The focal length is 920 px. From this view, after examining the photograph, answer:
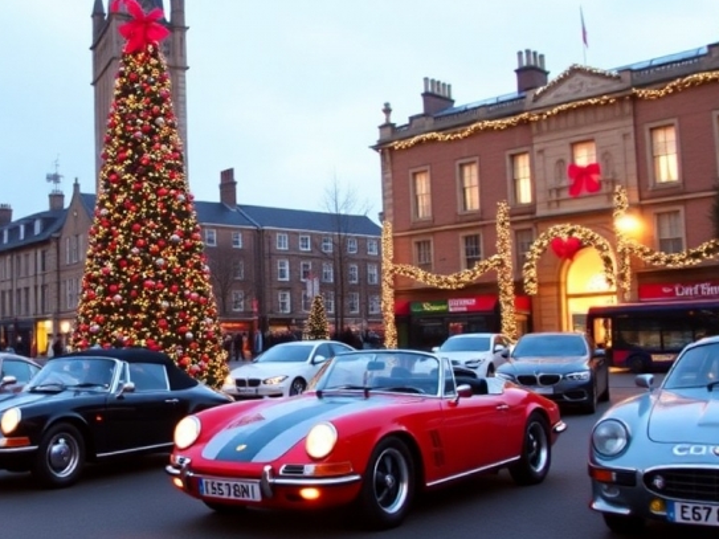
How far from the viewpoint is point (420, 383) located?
776 cm

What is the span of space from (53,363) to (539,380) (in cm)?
875

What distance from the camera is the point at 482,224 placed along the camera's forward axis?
41796 mm

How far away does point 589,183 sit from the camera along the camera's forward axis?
38313 millimetres

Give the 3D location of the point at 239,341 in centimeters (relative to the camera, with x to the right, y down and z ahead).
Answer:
(-709, 420, 5357)

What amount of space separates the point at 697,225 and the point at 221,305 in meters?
35.1

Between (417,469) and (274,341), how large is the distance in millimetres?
41682

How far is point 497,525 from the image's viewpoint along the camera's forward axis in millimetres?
6967

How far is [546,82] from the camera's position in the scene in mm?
42646

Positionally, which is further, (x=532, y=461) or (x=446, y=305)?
(x=446, y=305)

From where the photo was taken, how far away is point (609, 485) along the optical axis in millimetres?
5917

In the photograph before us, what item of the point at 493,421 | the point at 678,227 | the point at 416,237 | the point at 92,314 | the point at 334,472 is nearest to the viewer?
the point at 334,472

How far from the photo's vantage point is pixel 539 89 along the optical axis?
39.8m

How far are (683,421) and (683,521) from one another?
74 cm

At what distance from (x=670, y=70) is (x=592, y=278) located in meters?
8.94

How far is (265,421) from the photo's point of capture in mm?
6857

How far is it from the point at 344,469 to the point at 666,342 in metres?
27.4

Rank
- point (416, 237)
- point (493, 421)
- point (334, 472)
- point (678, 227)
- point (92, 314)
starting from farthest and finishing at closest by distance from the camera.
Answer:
point (416, 237) > point (678, 227) > point (92, 314) > point (493, 421) > point (334, 472)

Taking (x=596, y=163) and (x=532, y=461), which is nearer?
(x=532, y=461)

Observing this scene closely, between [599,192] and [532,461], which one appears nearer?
[532,461]

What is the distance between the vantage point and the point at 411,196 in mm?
44541

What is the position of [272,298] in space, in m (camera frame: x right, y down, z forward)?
(-6.64, 2.21, 69.40)

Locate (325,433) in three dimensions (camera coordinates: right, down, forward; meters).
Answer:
(-0.24, 1.13, 6.33)
